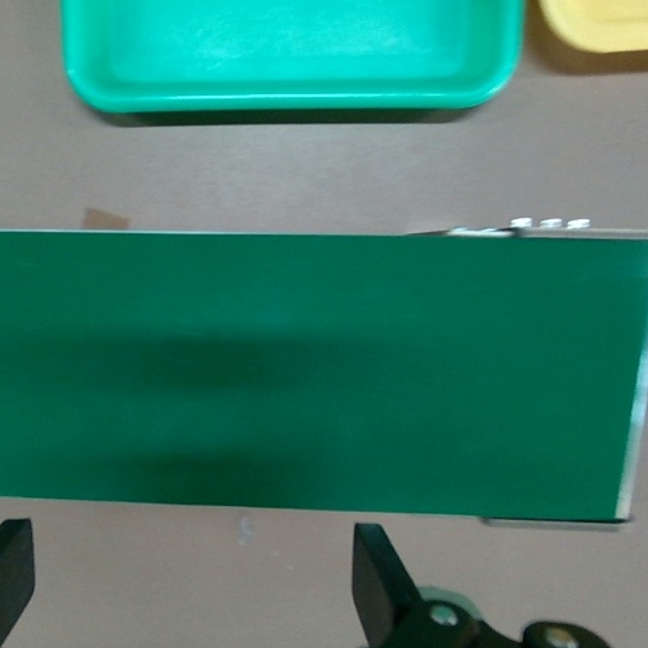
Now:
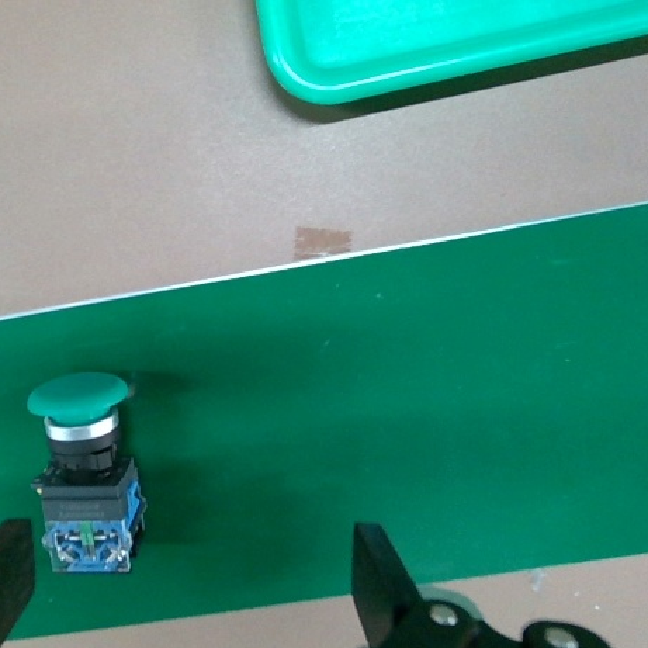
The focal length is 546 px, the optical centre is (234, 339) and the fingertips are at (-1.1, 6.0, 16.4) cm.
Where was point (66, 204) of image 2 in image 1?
out of view
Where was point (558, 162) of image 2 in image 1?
[303, 192]
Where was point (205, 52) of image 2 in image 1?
[33, 50]
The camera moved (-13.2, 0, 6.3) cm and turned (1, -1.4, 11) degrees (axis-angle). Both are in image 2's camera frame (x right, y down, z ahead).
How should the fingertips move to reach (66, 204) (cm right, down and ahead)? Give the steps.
Same point in image 1: out of view, so can't triangulate
Depth: about 29.0 cm
Right of the camera = (x - centre x) * depth / focal length = (66 - 234) * 29.0 / 546 = -8.9 cm
Down from the camera = (y - centre y) * depth / focal length = (204 - 339) * 29.0 / 546 = -7.2 cm
From the fingertips = (right, down, depth) - fingertips = (-8.9, -7.2, 29.0) - (-1.1, 6.0, 16.4) = (-7.8, -13.2, 12.6) cm
Between the fingers? no
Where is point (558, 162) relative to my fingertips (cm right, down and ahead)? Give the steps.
Same point in image 1: (303, 192)
Lens distortion: small
With the camera's turn undone = (303, 192) rotated by (-1, 1.4, -11) degrees = (288, 190)
Disparity in x = 288 - 558 = -270 px
Pixels from centre = 288 - 234 = 54 px
Depth = (focal length * move right - pixels from centre * move ahead) / disparity = (546 * (-13.2) - 54 * 6.3) / (-270) = (-7207.2 - 340.2) / (-270) = -7547.4 / (-270) = 28.0 cm
Right of the camera: about 16.9 cm
Down from the camera: about -9.2 cm
From the fingertips = (right, down, depth) - fingertips = (16.9, -9.2, 28.0) - (-1.1, 6.0, 16.4) = (18.0, -15.2, 11.6) cm
Between the fingers? no
